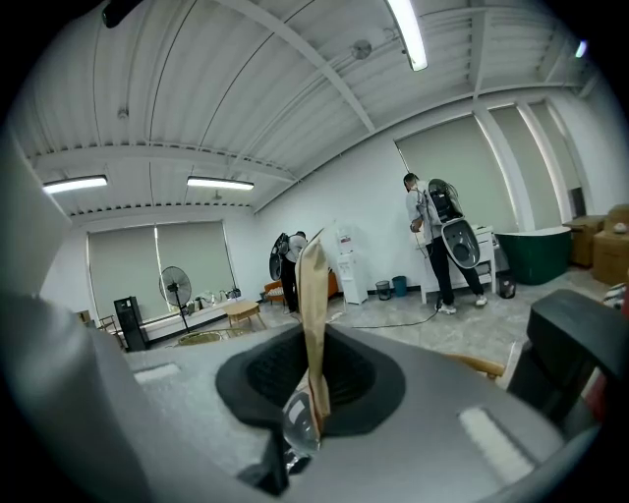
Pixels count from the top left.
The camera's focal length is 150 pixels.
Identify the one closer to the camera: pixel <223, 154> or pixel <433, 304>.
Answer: Pixel <433, 304>.
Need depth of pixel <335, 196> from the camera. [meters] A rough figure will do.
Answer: Roughly 2.9 m.
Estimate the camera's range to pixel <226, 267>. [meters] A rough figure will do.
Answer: Roughly 3.8 m.
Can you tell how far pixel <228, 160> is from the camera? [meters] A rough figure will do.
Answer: Roughly 2.1 m.
